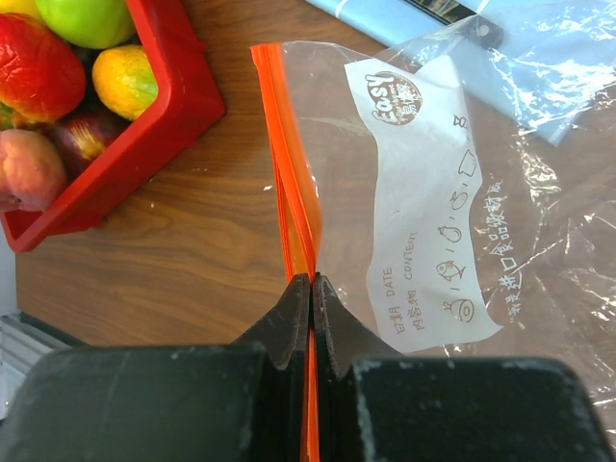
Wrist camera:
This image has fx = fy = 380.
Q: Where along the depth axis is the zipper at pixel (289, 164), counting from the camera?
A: 14 centimetres from the camera.
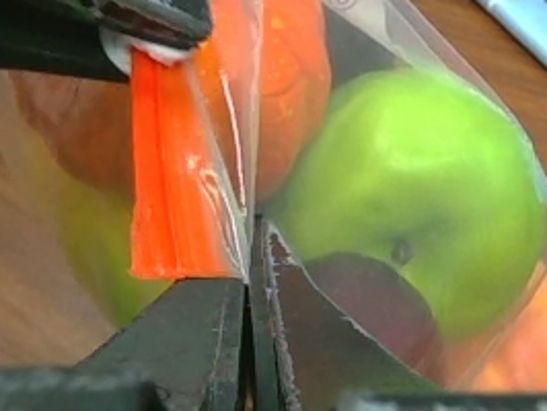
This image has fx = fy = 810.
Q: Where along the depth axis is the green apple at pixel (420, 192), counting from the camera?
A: 19 centimetres from the camera.
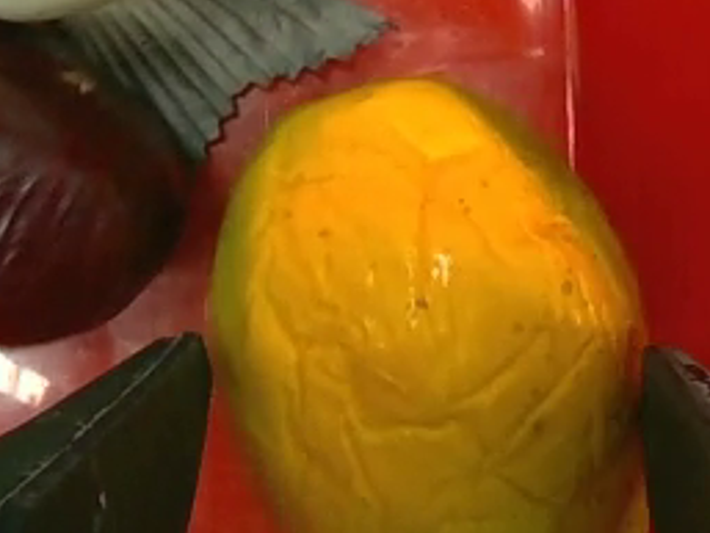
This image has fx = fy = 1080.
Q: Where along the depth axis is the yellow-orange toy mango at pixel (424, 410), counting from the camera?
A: 14 centimetres from the camera.
